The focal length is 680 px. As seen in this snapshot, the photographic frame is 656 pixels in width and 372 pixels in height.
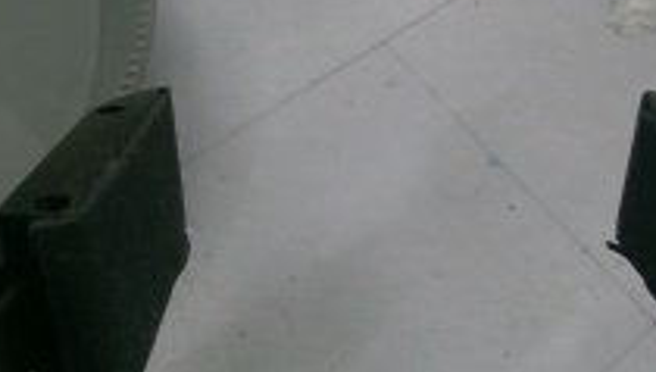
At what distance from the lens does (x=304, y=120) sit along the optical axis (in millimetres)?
164

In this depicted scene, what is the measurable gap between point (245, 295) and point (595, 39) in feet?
0.367

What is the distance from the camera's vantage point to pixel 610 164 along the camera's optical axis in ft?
0.521

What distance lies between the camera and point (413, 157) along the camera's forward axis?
6.28 inches

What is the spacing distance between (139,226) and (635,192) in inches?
2.88

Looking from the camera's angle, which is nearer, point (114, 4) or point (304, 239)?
point (304, 239)

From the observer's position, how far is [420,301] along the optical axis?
0.471 feet

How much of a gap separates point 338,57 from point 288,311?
67 mm

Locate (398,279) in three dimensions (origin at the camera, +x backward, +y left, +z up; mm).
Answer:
(-146, -15, -20)

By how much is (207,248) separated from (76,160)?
0.213ft

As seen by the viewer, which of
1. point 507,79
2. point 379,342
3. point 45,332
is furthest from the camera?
point 507,79

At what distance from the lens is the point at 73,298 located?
0.251ft

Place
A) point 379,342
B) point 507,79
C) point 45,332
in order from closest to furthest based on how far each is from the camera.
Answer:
1. point 45,332
2. point 379,342
3. point 507,79

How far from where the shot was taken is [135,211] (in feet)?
0.294

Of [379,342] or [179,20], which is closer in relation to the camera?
[379,342]

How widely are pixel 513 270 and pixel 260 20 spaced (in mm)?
90

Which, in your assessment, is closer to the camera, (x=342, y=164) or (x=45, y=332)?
(x=45, y=332)

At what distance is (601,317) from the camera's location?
142 mm

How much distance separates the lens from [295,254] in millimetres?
148

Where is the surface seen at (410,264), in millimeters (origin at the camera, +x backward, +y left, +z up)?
(-147, -18, -17)

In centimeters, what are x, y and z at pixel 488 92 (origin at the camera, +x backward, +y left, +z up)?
(-16.8, -4.0, 2.3)

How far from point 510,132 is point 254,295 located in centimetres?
7.2

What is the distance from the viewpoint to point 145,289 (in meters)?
0.093
